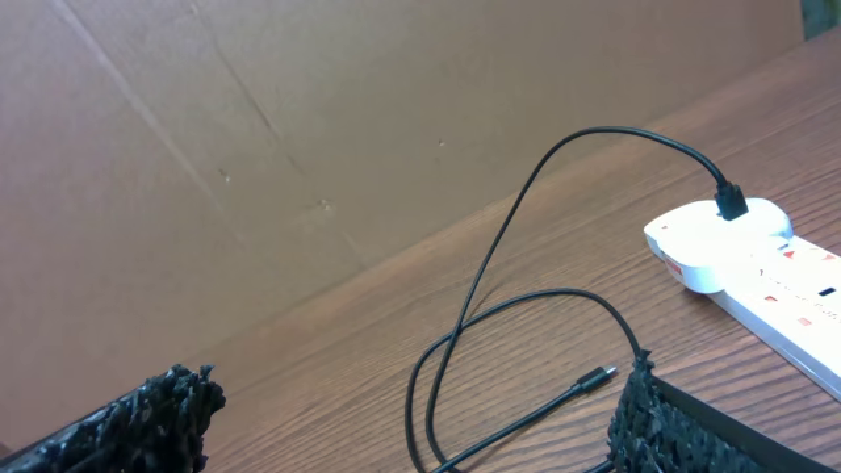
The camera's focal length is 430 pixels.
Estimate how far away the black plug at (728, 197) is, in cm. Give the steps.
Physical span ≈ 2.3 cm
Edge pixels: (722, 185), (737, 216)
Span in the image = sqrt((737 - 722)^2 + (216 - 185)^2) = 34 px
Depth = focal length * physical span / span in the image = 430 * 2.3 / 34 = 29.1 cm
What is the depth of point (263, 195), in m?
0.628
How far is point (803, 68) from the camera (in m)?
0.494
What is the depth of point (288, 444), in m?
0.411
